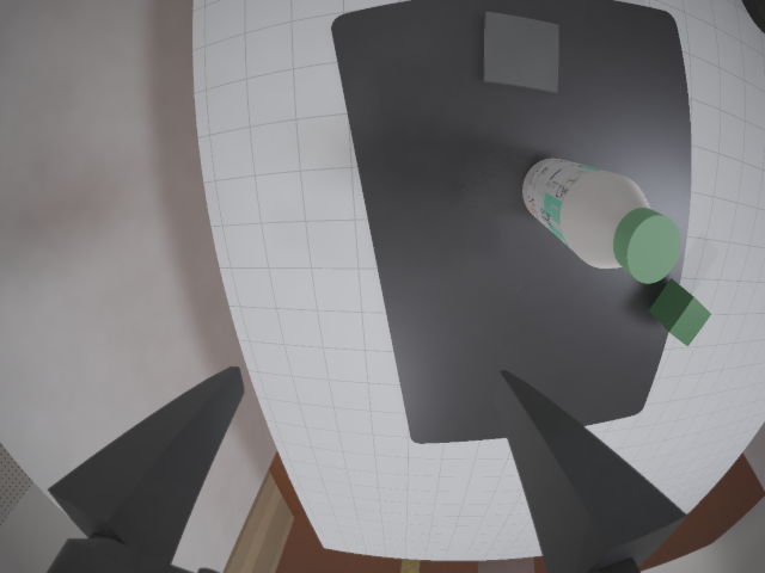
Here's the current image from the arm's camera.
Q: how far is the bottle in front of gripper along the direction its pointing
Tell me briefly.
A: Looks like 3.2 centimeters.
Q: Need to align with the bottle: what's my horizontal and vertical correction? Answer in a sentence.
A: Translate 10.5 centimeters right and 5.9 centimeters up.
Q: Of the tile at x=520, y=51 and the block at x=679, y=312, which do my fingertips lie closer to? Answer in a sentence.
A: It's the tile.
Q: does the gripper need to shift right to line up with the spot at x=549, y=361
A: yes
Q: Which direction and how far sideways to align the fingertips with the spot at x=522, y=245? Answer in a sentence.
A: My estimate is 11.6 centimeters right.
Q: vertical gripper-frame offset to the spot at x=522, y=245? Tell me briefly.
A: Roughly 2.2 centimeters up.
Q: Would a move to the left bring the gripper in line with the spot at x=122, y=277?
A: yes
